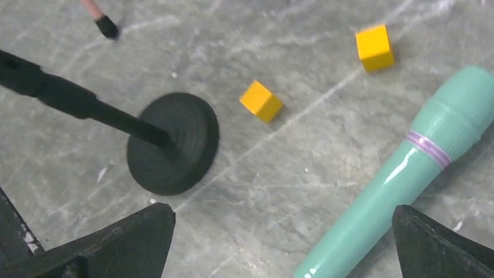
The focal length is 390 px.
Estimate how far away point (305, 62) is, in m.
0.365
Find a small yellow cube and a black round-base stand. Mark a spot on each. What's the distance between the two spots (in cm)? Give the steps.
Small yellow cube: at (372, 38), depth ~ 31.5 cm
Black round-base stand: at (169, 168), depth ~ 38.1 cm
Offset in the image plane ~ 21.6 cm
Depth offset = 38.1 - 31.5 = 6.6 cm
Straight-line distance = sqrt(offset in the image plane**2 + depth offset**2) = sqrt(21.6**2 + 6.6**2) = 22.6 cm
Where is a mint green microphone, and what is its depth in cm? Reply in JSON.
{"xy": [455, 117], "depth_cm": 25.7}
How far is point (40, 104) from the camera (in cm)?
52.0
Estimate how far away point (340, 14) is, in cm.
36.3
